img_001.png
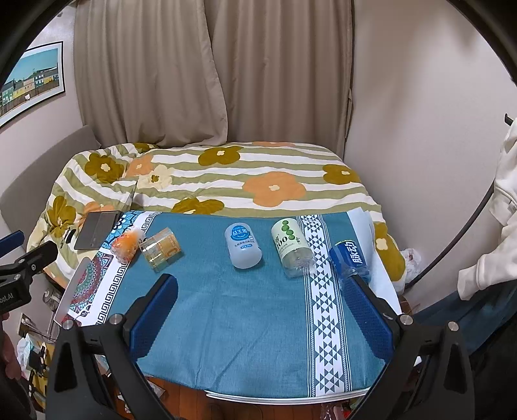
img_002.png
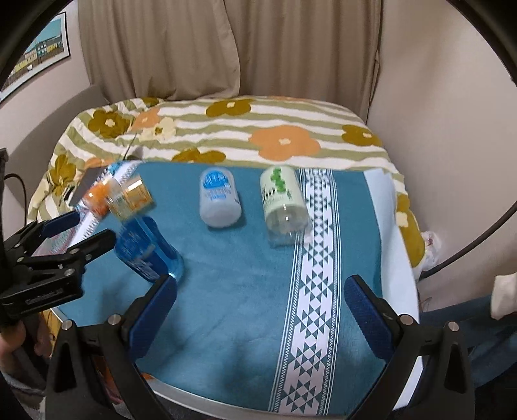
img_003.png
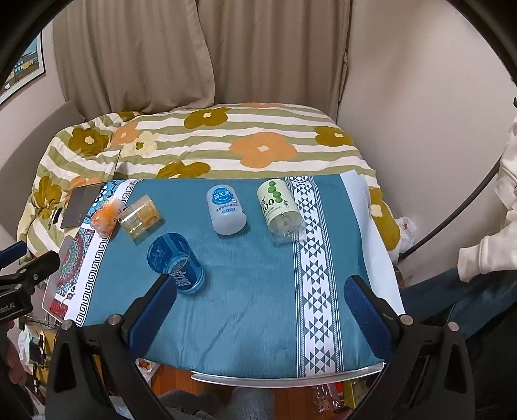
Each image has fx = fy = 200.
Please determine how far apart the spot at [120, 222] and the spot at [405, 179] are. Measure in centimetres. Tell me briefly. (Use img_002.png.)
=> Estimated: 109.0cm.
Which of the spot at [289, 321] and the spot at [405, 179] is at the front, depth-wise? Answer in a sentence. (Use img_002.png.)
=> The nearer one is the spot at [289, 321].
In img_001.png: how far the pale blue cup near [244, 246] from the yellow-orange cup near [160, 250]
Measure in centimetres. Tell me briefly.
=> Around 17.2cm, point to point.
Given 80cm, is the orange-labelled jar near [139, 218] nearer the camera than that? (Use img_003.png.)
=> yes
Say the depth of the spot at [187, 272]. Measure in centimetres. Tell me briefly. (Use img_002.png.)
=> Roughly 25.7cm.
